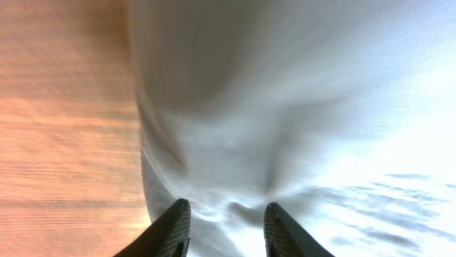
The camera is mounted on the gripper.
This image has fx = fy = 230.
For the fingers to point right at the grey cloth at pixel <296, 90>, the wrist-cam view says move up.
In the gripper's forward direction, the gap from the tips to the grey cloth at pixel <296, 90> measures forty-one millimetres.
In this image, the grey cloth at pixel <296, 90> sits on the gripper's right.
